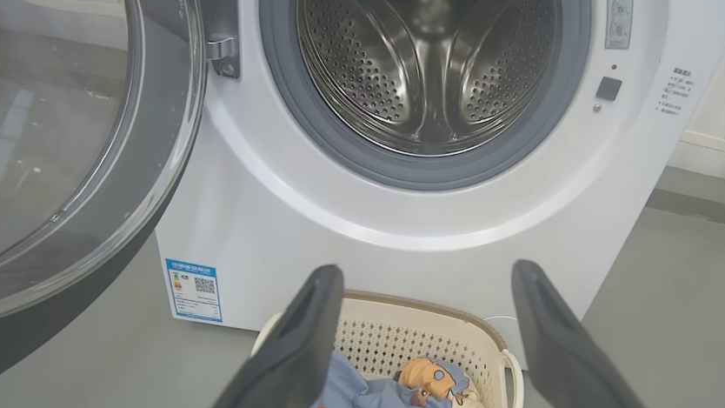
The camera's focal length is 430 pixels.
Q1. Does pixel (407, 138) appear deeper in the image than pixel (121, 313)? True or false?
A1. False.

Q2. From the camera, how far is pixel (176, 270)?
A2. 59.9 cm.

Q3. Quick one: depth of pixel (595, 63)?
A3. 39.8 cm.

